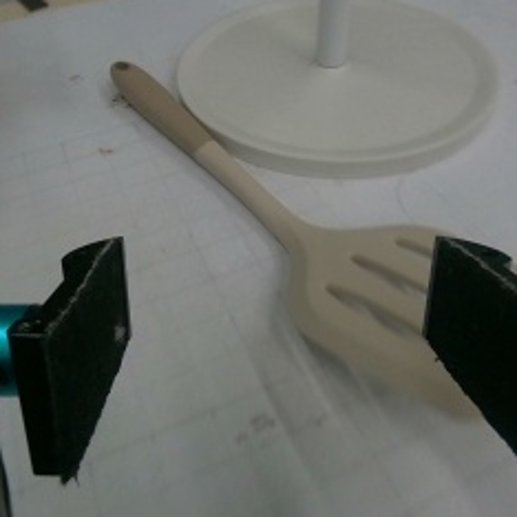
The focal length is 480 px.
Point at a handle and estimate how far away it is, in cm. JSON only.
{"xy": [151, 100], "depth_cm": 30.0}
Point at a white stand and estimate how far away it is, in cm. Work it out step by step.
Pixel: (356, 102)
Edge pixels: (177, 81), (496, 81)
Size in pixels = 496 − 177 = 319 px
True size ≈ 19.8 cm
Distance = focal length × true size ÷ size in pixels = 480 × 19.8 ÷ 319 = 29.8 cm
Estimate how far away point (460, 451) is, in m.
0.165
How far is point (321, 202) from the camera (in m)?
0.249
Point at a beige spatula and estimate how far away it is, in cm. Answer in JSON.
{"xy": [359, 268], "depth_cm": 20.0}
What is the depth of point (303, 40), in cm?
34.1
